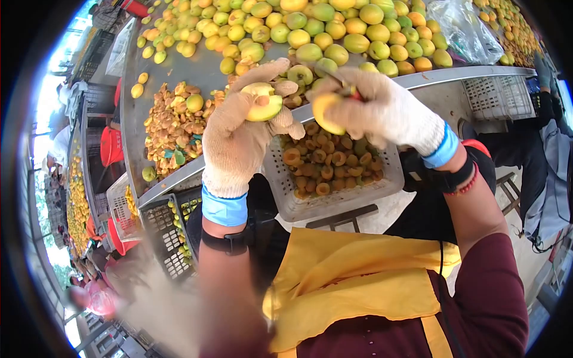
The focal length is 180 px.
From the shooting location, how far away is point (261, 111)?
7.21 inches

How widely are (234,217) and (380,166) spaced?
48.9cm

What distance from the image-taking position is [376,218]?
0.758 metres

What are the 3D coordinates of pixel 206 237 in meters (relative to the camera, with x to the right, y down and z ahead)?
(-0.134, 0.076, 0.224)

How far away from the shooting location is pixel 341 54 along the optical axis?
278 millimetres

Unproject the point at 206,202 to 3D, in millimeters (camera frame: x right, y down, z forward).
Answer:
(-120, 24, 206)

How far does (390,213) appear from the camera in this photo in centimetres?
76.2

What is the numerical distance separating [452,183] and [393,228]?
0.917 feet

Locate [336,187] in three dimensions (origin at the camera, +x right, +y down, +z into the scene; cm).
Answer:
(11.4, 1.6, 61.1)

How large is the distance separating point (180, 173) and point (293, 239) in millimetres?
287

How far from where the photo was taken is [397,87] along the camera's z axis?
6.54 inches

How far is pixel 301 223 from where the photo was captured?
794mm

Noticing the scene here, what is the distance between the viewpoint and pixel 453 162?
163 millimetres

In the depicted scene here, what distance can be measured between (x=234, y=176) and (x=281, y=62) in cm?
14.5

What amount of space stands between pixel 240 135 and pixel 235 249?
0.152 meters

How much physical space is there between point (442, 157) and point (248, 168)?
23.2 centimetres

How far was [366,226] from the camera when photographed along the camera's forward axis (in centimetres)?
75.9

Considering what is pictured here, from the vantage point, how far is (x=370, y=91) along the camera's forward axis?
6.67 inches
